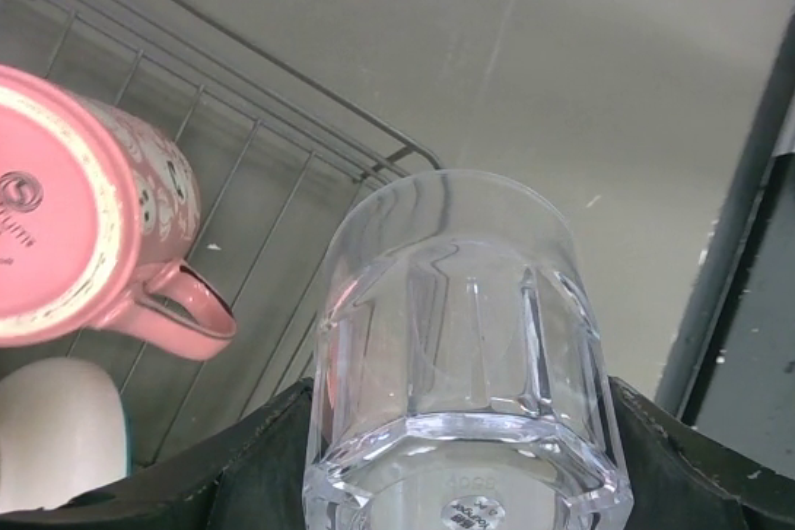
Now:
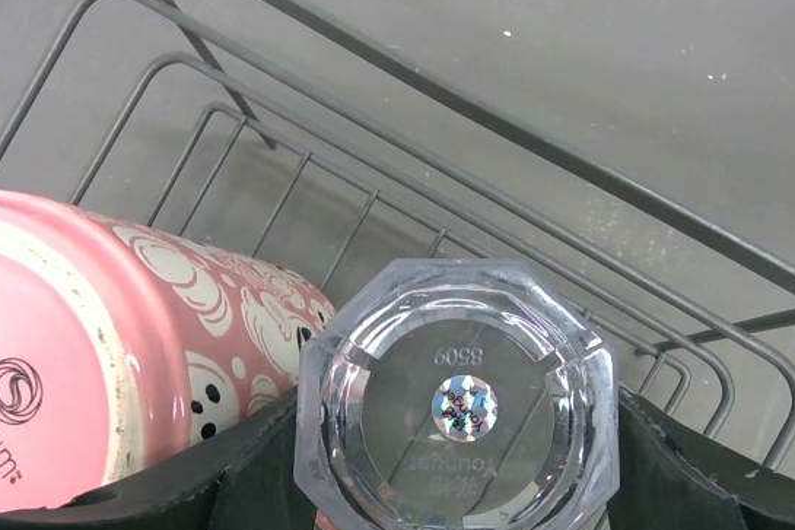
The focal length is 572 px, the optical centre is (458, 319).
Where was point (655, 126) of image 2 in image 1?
[364, 13]
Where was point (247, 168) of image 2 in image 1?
[10, 15]
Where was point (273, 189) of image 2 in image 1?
[42, 38]
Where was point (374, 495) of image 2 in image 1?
on the gripper
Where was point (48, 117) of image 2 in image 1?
out of view
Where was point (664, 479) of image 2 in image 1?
on the gripper
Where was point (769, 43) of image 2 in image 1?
out of view
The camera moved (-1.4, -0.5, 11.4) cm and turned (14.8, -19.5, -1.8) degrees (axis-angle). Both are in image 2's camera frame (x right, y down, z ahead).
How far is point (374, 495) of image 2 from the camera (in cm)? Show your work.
Same point in image 1: it moves with the camera, so can't triangulate
Depth ~ 8.9 cm
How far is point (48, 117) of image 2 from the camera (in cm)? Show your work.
Same point in image 1: out of view, so can't triangulate
Depth ~ 25.0 cm
